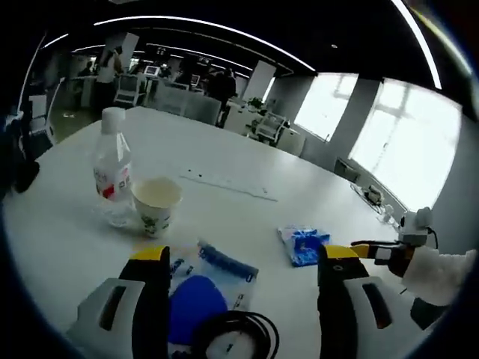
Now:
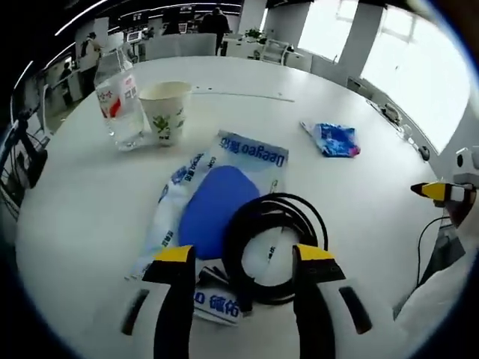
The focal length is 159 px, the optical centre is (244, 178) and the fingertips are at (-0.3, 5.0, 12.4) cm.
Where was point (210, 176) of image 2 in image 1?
[187, 283]
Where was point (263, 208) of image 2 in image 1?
[228, 318]
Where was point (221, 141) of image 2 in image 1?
[200, 251]
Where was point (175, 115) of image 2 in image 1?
[163, 220]
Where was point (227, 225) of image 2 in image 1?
[197, 325]
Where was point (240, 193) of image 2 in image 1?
[210, 303]
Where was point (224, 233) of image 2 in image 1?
[194, 330]
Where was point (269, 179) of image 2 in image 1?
[236, 294]
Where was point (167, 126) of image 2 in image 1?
[154, 225]
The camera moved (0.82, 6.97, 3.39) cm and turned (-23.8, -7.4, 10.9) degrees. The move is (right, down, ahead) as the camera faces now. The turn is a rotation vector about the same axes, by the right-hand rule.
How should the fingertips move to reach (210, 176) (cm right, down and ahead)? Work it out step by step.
In image 1: (187, 283)
Lens distortion: too large to triangulate
Depth ≈ 17.8 cm
Right of the camera = (x - centre x) · depth / focal length = (210 - 244) · 17.8 / 159 = -3.8 cm
Down from the camera = (y - centre y) · depth / focal length = (176 - 178) · 17.8 / 159 = -0.2 cm
From the fingertips = (right, down, depth) - fingertips = (-3.8, -0.2, 17.8) - (-0.3, 5.0, 12.4) = (-3.5, -5.2, 5.4) cm
Would closing now pinch that exact spot? no
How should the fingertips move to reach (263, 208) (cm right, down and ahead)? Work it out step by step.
In image 1: (228, 318)
Lens distortion: too large to triangulate
Depth ≈ 16.3 cm
Right of the camera = (x - centre x) · depth / focal length = (263 - 244) · 16.3 / 159 = 1.9 cm
Down from the camera = (y - centre y) · depth / focal length = (208 - 178) · 16.3 / 159 = 3.1 cm
From the fingertips = (right, down, depth) - fingertips = (1.9, 3.1, 16.3) - (-0.3, 5.0, 12.4) = (2.2, -1.9, 3.9) cm
Would closing now pinch that exact spot? no
